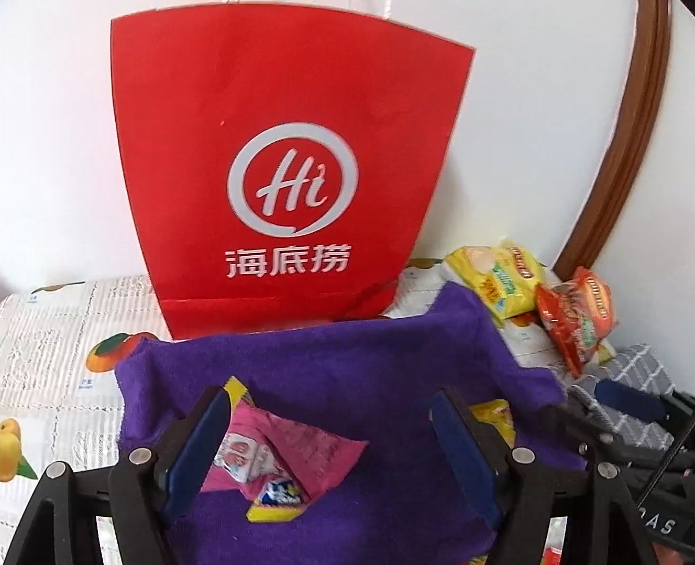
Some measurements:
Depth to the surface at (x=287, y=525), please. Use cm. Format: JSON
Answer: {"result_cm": 16.5}
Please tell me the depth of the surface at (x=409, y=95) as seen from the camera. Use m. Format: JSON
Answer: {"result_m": 0.177}
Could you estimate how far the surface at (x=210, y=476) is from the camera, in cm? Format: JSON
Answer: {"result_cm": 13.8}
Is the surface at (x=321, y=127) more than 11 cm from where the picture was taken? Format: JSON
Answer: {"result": true}
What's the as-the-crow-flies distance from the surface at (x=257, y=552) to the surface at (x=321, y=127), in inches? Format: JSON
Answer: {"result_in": 10.6}
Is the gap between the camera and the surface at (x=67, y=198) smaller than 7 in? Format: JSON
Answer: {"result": false}
